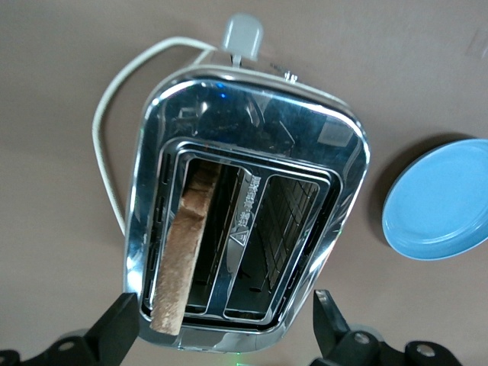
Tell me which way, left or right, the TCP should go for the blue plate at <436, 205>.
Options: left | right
right
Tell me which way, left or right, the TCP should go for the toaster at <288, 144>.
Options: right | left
right
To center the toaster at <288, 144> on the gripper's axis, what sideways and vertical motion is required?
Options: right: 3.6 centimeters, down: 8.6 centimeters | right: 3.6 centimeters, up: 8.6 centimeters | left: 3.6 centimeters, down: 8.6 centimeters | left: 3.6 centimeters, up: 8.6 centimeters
right: 3.6 centimeters, up: 8.6 centimeters
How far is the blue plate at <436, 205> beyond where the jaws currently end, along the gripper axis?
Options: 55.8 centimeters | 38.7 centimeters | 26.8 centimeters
26.8 centimeters
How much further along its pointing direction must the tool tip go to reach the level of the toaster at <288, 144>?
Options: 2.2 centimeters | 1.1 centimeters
2.2 centimeters
